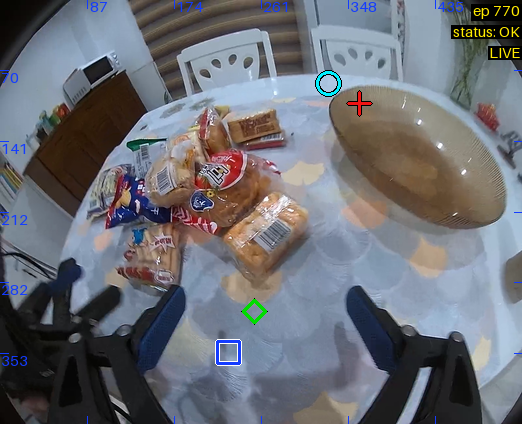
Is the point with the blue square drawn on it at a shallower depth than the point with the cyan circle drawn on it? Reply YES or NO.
YES
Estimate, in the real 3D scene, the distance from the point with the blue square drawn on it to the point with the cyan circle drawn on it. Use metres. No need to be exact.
Best guess: 0.60 metres.
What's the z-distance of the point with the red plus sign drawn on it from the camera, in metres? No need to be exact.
0.23 metres from the camera.
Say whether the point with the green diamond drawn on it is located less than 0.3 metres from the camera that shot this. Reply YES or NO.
YES
